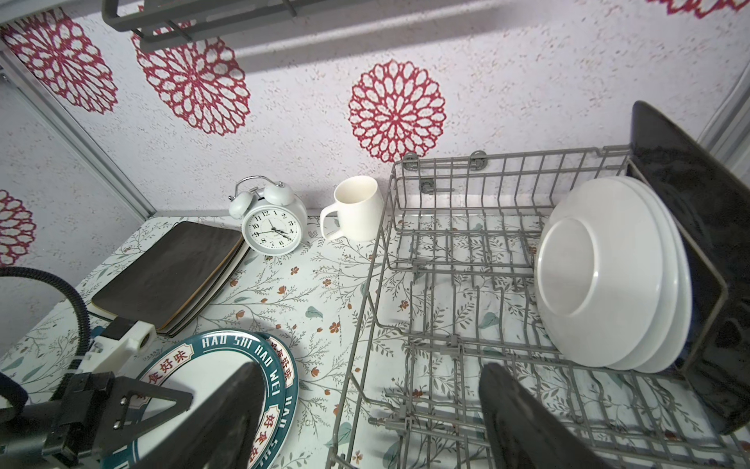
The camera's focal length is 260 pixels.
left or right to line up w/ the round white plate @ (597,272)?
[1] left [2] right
[2] right
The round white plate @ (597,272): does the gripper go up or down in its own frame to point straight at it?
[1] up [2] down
[2] down
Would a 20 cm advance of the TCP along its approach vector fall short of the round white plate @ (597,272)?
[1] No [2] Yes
[1] No
